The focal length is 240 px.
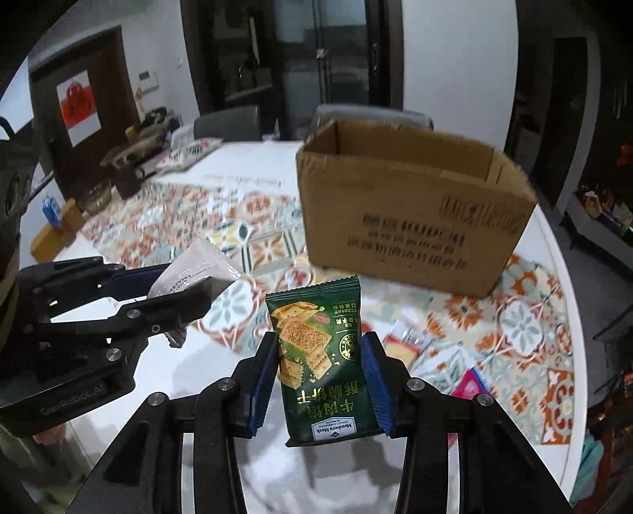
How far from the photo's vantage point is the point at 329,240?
27.1 centimetres

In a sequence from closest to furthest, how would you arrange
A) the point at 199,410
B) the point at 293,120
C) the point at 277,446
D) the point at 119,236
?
the point at 199,410 < the point at 277,446 < the point at 119,236 < the point at 293,120

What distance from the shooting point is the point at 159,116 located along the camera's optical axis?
145.0 cm

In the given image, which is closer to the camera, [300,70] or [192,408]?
[192,408]

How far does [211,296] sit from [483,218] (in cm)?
22.3

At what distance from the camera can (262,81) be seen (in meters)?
2.478

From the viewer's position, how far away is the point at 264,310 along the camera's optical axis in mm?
280

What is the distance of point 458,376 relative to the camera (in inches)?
8.07

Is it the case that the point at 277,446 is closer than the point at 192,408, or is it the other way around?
the point at 192,408

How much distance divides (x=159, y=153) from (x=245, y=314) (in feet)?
2.596

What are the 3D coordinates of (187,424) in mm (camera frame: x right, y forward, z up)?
(-45, 62, -52)

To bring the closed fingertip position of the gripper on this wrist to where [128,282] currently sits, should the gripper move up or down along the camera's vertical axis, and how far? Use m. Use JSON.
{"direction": "up", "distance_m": 0.031}

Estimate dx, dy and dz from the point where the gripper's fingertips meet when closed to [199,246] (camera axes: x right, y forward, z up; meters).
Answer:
(-0.075, 0.007, 0.052)

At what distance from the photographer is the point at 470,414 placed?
61mm

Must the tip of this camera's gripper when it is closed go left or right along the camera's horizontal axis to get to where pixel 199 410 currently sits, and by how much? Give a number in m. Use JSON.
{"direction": "left", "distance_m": 0.039}

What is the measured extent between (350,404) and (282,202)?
1.283ft

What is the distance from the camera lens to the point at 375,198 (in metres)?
0.210

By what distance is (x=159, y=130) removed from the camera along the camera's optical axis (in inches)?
24.35

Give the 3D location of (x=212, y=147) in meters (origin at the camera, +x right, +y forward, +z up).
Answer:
(-0.377, 0.713, 0.438)

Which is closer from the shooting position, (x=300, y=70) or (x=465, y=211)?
(x=465, y=211)

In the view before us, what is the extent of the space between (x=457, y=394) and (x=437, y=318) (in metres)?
0.097

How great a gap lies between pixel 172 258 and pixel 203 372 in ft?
0.728

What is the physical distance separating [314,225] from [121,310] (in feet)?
0.688

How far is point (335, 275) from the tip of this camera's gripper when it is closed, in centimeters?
18.2

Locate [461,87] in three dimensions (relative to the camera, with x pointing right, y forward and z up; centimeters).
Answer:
(70.7, 80.3, 92.6)

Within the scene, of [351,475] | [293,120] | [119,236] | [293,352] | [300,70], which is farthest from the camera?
[293,120]

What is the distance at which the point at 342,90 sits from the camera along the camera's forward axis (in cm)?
118.6
